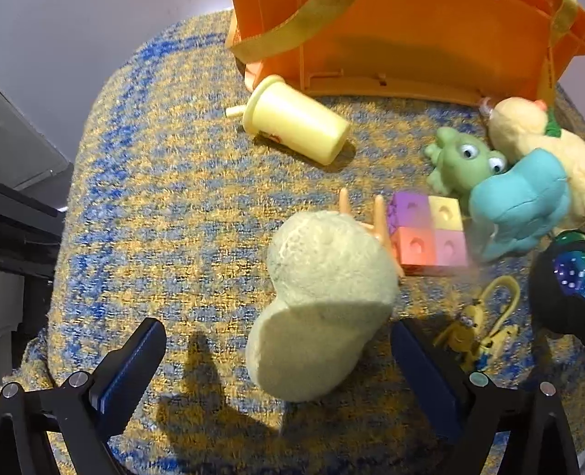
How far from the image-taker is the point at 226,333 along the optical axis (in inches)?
4.98

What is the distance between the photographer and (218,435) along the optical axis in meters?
0.108

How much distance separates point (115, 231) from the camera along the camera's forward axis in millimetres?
145

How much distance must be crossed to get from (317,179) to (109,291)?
134mm

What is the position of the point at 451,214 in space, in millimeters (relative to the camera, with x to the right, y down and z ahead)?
(81, -12, 128)

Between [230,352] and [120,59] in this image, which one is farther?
[120,59]

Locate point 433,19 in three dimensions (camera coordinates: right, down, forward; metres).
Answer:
(0.091, -0.136, 0.120)

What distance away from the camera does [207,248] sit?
0.141 meters

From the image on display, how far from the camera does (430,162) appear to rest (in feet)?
0.507

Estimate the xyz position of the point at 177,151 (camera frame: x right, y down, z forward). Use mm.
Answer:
(-73, -55, 164)

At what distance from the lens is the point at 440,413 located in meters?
0.065

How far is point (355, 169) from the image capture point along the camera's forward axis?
0.507 feet

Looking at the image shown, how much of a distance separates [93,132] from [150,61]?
9.1 cm

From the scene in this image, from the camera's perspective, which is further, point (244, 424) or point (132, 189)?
point (132, 189)

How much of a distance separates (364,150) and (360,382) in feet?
0.419

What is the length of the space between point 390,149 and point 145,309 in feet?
0.552

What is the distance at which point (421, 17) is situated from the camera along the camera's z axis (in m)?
0.121

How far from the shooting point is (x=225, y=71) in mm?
190

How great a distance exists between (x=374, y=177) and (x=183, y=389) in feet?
0.495

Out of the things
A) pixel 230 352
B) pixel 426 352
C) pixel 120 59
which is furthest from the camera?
pixel 120 59

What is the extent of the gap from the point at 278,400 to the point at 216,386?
0.030 meters

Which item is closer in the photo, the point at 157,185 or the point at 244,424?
the point at 244,424

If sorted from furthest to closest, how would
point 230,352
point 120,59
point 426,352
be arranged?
point 120,59 → point 230,352 → point 426,352
